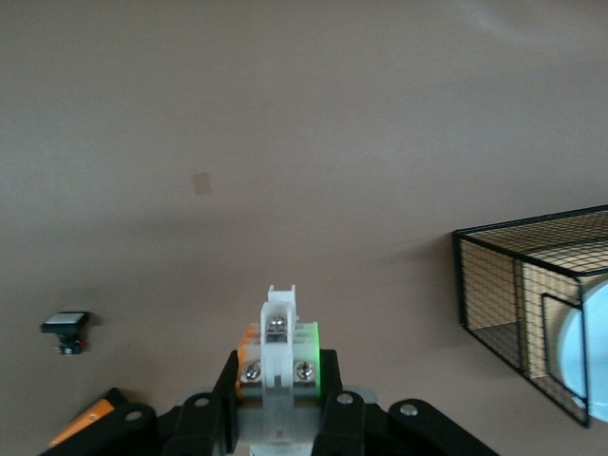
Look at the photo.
In this image, the depth of the terminal block near [277, 356] is roughly 13 centimetres.
From the terminal block near [277, 356] to the surface at [187, 317] it is 47 centimetres.
Looking at the surface at [177, 84] and the surface at [528, 428], what sits nearer the lens is the surface at [177, 84].
The surface at [84, 403] sits 57 centimetres from the camera.
